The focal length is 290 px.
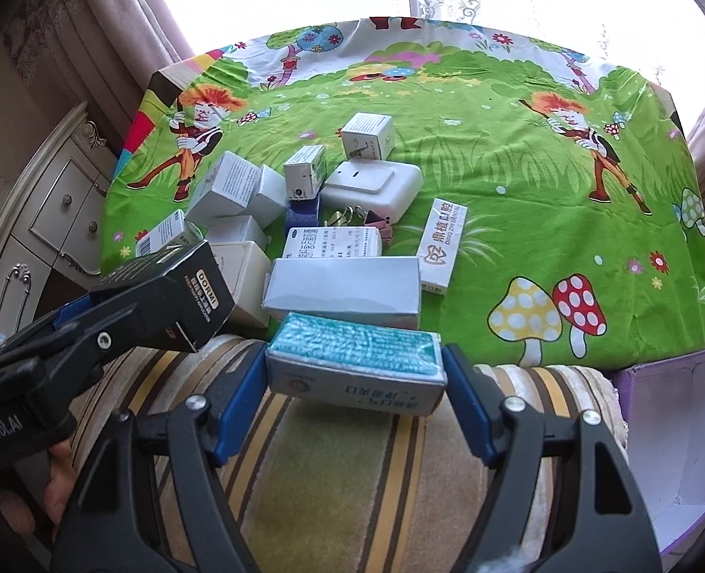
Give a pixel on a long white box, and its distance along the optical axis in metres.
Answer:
[345,289], 0.153 metres

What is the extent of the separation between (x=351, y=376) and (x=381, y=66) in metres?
0.523

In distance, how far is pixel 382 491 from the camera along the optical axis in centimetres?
9.6

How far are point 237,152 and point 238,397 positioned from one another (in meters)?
0.357

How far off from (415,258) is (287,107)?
364mm

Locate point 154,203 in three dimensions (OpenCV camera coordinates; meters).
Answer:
(-0.267, -0.107, 0.306)

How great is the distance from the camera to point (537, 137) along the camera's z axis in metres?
0.267

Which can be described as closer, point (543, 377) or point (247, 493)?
point (247, 493)

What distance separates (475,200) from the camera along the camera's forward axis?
0.240 metres

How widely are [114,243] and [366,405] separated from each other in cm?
36.3

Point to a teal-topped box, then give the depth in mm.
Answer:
[357, 365], 103 mm

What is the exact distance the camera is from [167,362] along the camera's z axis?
0.155m

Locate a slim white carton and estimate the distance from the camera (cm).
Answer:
[441, 243], 20.9 cm

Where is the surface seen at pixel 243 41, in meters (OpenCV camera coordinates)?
(-0.258, -0.562, 0.445)

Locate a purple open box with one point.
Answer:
(674, 427)

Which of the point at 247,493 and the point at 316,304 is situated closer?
the point at 247,493

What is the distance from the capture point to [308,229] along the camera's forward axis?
0.207m

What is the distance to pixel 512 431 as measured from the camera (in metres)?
0.063

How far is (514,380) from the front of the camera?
14.0 cm

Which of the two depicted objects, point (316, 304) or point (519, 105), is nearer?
point (316, 304)

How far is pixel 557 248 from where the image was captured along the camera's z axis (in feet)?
0.672

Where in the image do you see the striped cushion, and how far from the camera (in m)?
(333, 482), 0.101 m
